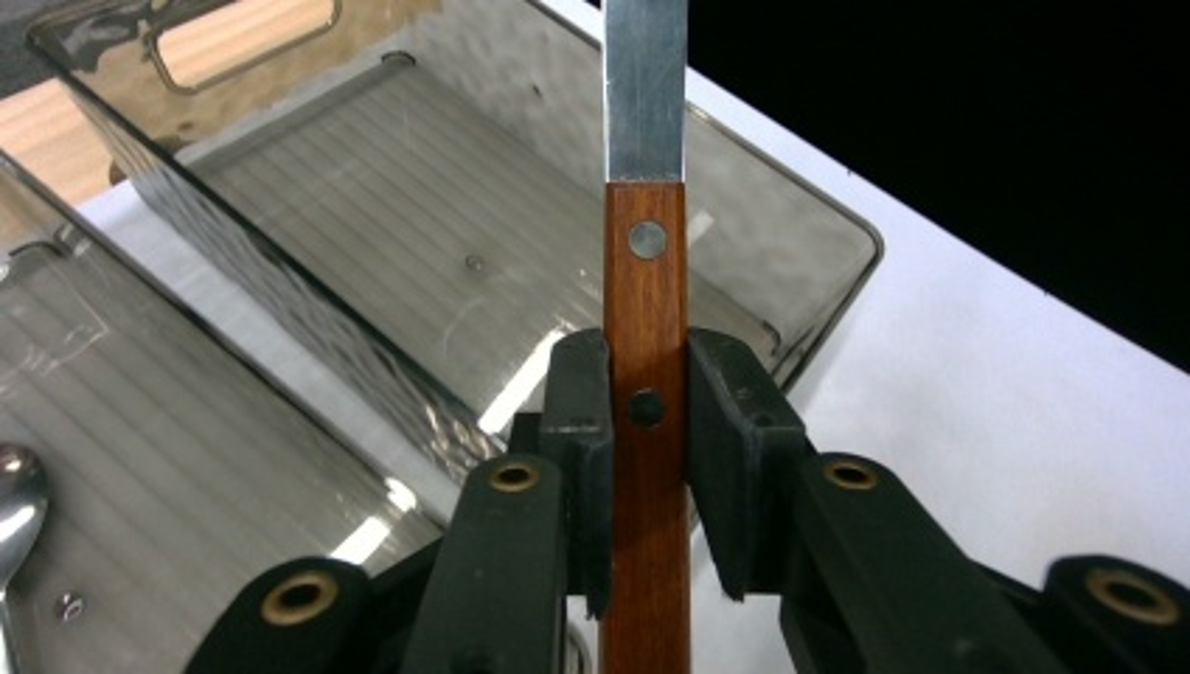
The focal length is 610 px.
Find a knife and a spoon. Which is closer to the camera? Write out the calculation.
Knife: at (646, 622), depth ≈ 9.0 cm
Spoon: at (23, 476), depth ≈ 19.9 cm
Depths: 9.0 < 19.9
Closer: knife
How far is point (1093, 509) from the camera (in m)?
0.27
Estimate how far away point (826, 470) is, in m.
0.07
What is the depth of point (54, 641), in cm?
18.1
